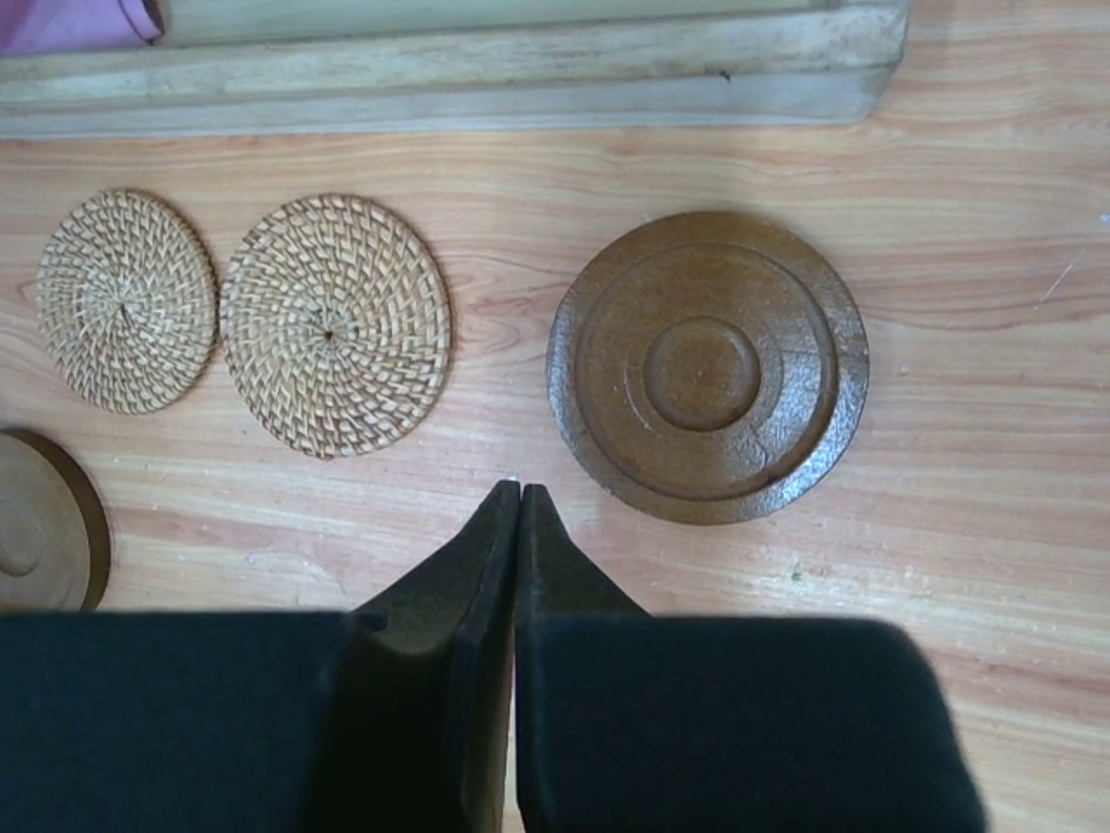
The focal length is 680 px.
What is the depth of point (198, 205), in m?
0.290
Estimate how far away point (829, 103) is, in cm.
20.0
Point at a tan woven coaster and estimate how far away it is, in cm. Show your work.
Pixel: (333, 308)
Opposite edges: (312, 199), (362, 452)
Apparent size = sqrt((362 - 312)^2 + (452 - 199)^2) = 258 px
Physical size ≈ 10.5 cm
Depth = focal length * physical size / apparent size = 680 * 10.5 / 258 = 27.7 cm
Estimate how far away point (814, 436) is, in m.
0.227
